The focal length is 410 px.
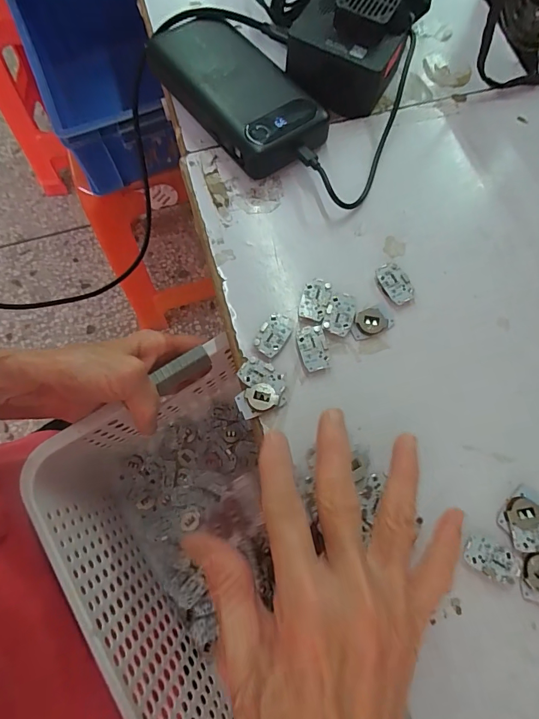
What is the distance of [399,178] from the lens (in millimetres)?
307

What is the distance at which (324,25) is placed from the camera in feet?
0.990

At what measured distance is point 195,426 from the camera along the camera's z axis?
0.416 metres

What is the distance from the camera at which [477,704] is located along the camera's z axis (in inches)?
8.15

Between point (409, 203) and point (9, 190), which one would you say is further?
point (9, 190)

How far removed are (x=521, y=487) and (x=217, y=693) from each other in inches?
12.33

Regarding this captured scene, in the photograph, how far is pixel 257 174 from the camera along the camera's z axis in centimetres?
29.6

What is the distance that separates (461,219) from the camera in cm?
29.6

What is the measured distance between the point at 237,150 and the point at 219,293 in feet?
0.340

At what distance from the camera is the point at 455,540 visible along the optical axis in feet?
0.681

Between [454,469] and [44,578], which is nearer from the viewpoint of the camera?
[454,469]

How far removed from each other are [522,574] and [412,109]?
0.333 m

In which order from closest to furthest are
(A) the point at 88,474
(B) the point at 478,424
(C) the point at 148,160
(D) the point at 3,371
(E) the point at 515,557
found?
(E) the point at 515,557
(B) the point at 478,424
(D) the point at 3,371
(A) the point at 88,474
(C) the point at 148,160

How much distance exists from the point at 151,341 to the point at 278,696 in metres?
0.226

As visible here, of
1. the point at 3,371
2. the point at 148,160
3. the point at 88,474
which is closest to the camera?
the point at 3,371

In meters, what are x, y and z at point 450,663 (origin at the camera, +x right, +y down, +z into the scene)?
(0.094, 0.158, 0.212)

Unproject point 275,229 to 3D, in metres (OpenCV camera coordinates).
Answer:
(0.004, -0.092, 0.289)

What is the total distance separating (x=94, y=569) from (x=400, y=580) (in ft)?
0.775

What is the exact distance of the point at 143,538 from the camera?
1.271ft

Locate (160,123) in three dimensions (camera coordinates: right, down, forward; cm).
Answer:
(-15.4, -33.3, 57.5)

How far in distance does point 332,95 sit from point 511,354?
9.18 inches

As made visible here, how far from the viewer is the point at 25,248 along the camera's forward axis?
4.021 feet

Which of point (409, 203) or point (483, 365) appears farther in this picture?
point (409, 203)
